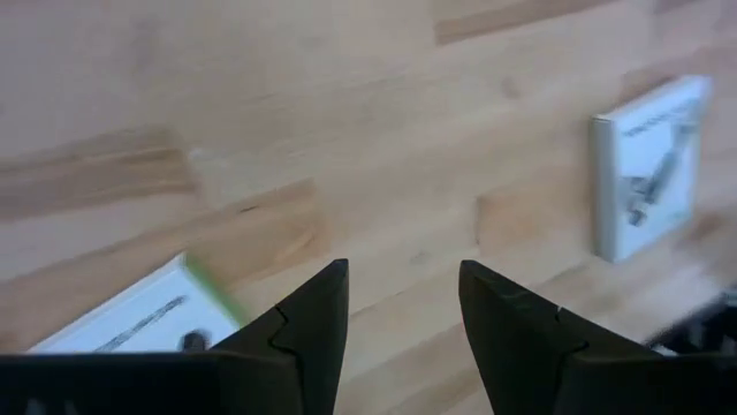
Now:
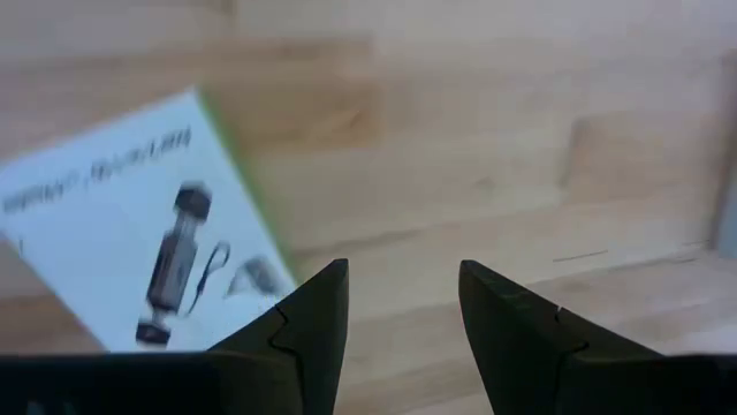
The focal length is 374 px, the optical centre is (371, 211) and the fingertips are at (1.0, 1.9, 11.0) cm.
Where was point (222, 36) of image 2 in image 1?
[195, 214]
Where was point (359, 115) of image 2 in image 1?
[314, 236]
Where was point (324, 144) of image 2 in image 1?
[290, 265]
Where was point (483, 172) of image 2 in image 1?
[415, 249]
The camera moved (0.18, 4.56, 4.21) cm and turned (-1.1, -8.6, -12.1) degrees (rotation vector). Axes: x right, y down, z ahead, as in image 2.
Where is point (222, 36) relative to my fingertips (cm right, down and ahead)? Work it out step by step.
In image 1: (195, 214)
Lens distortion: small
Without the rotation = (195, 214) rotated by (1.1, 8.6, 12.1) degrees = (263, 178)
Disparity in y = 178 - 36 = 142 px
Pixels from centre = 178 - 211 = -33 px
Depth = (focal length · move down - pixels from centre · move ahead) / disparity = (374 · 4.56 - (-33) · 4.21) / 142 = (1705.44 - (-138.93)) / 142 = 1844.37 / 142 = 13.0 cm
Right of the camera = (x - centre x) · depth / focal length = (222 - 371) · 13.0 / 374 = -5.2 cm
Down from the camera = (y - centre y) · depth / focal length = (36 - 211) · 13.0 / 374 = -6.1 cm
Offset = (right, down, depth) - fingertips = (-5.2, -6.1, 13.0) - (1.0, 1.9, 11.0) = (-6.2, -8.0, 2.0) cm
Between the fingers? no
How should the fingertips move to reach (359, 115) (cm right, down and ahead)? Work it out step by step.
In image 1: (314, 236)
Lens distortion: small
Without the rotation = (314, 236) rotated by (1.1, 8.6, 12.1) degrees = (367, 222)
Disparity in y = 222 - 115 = 107 px
Pixels from centre = 222 - 211 = 11 px
Depth = (focal length · move down - pixels from centre · move ahead) / disparity = (374 · 4.56 - 11 · 4.21) / 107 = (1705.44 - 46.31) / 107 = 1659.13 / 107 = 15.5 cm
Right of the camera = (x - centre x) · depth / focal length = (359 - 371) · 15.5 / 374 = -0.5 cm
Down from the camera = (y - centre y) · depth / focal length = (115 - 211) · 15.5 / 374 = -4.0 cm
Offset = (right, down, depth) - fingertips = (-0.5, -4.0, 15.5) - (1.0, 1.9, 11.0) = (-1.5, -5.9, 4.5) cm
Between the fingers? no
